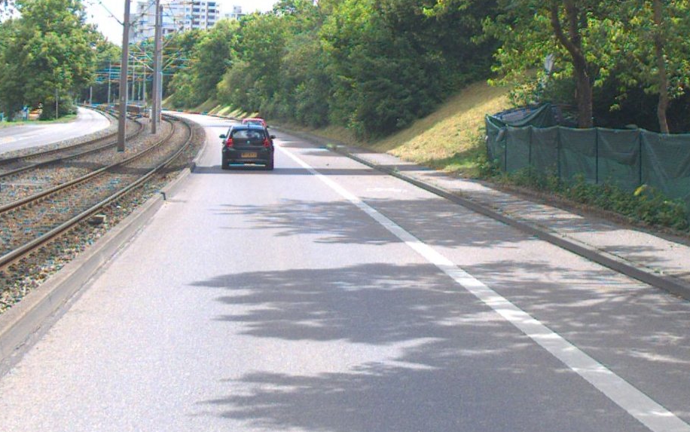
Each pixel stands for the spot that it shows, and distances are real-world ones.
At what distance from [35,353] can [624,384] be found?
3.93 meters

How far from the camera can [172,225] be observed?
1964cm

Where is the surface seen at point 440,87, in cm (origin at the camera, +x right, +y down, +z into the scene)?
(457, -588, 5822)

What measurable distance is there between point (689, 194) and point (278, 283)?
24.7 feet

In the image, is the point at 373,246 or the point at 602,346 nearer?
the point at 602,346

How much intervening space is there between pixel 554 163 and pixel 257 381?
19049 millimetres

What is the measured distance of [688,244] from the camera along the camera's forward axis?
51.8ft

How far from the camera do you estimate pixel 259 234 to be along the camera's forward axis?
1815 centimetres

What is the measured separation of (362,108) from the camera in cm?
5996

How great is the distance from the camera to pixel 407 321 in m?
10.1

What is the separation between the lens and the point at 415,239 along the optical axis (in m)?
17.5

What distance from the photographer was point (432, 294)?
1179 centimetres

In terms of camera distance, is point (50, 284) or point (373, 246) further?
point (373, 246)

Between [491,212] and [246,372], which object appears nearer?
[246,372]

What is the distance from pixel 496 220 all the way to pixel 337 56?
48167mm

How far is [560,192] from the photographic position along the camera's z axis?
2444 cm

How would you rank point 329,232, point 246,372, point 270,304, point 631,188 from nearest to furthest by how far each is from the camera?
1. point 246,372
2. point 270,304
3. point 329,232
4. point 631,188

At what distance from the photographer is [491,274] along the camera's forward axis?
13540 millimetres

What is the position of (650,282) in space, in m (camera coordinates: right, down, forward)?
(3.20, 0.66, 12.91)

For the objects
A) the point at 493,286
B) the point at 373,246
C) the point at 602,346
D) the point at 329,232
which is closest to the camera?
the point at 602,346

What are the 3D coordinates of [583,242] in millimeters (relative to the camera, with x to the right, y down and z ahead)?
(3173, 324, 16327)

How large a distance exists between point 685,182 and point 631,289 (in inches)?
216

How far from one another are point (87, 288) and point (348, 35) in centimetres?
5743
